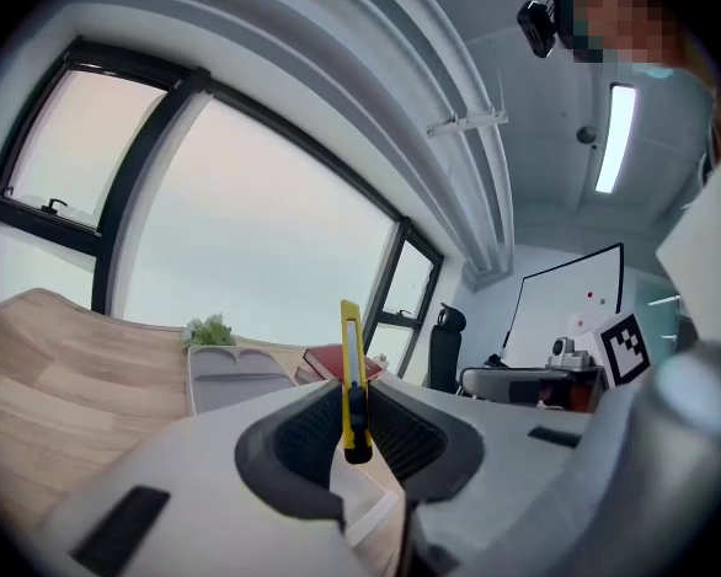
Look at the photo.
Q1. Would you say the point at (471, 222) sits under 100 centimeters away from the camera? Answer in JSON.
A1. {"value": false}

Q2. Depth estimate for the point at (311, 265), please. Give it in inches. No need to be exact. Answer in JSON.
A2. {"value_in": 43}

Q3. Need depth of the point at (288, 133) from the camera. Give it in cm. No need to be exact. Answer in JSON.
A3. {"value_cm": 77}

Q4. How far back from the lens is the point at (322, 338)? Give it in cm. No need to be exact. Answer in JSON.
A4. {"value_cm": 129}

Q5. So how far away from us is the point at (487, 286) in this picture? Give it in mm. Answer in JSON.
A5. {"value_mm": 2551}

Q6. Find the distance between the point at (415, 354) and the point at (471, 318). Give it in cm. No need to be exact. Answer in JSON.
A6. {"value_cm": 120}

